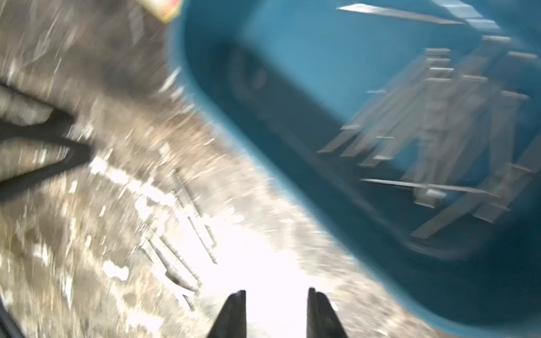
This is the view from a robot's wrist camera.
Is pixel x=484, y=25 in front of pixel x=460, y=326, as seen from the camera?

No.

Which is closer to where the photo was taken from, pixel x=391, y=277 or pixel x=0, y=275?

Pixel x=391, y=277.

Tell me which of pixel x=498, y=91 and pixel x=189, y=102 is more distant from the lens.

Pixel x=189, y=102.

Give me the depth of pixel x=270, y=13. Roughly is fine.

8 inches.

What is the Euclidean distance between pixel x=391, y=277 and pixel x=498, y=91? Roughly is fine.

5 inches.

